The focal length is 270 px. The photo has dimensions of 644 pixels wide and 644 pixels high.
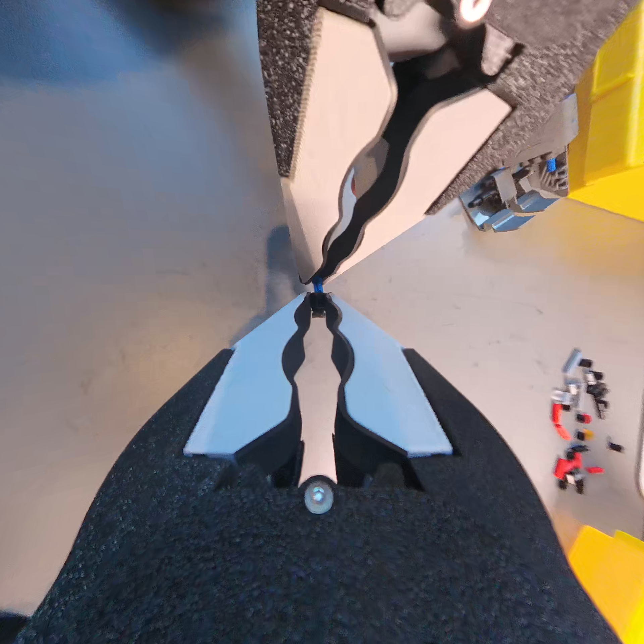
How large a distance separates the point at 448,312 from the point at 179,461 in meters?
0.191

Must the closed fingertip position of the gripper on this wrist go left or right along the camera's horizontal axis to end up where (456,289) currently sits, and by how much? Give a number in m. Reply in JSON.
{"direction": "right", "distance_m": 0.100}

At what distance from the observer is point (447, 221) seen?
19.8 cm

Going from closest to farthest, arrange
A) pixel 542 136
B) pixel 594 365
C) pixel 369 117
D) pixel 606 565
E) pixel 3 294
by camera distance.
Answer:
pixel 369 117 → pixel 3 294 → pixel 542 136 → pixel 606 565 → pixel 594 365

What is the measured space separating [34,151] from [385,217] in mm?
172

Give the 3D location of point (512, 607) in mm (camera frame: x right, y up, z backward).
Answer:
(28, -42, -39)

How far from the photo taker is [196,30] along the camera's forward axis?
0.492 feet

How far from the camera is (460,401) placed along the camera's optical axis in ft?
0.249

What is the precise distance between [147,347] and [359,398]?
12.7 centimetres

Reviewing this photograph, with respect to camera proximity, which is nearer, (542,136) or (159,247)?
(159,247)

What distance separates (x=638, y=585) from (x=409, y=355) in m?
0.267

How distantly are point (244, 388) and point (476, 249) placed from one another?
20.3cm

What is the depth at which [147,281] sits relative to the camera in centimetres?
14.6

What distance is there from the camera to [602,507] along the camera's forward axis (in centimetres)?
24.5

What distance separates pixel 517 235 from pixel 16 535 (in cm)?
36.1

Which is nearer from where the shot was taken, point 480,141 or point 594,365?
point 480,141

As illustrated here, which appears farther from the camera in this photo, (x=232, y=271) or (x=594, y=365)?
(x=594, y=365)

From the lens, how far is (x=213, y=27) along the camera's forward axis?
15.2cm

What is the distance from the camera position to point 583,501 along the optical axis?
23.8cm

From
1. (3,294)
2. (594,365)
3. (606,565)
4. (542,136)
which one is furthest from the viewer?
(594,365)

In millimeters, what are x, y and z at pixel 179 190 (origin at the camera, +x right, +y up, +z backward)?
(-79, 73, -150)

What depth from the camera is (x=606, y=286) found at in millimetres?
245

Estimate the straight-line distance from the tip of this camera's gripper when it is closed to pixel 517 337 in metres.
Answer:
0.173

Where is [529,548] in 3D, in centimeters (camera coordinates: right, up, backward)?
(3.7, -4.0, -4.8)

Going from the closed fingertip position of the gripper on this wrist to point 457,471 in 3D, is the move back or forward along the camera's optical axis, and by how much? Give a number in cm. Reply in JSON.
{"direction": "back", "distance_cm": 9.3}

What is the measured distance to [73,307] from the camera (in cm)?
13.7

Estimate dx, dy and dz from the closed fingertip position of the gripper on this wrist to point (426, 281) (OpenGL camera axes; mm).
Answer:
(75, 15, -41)
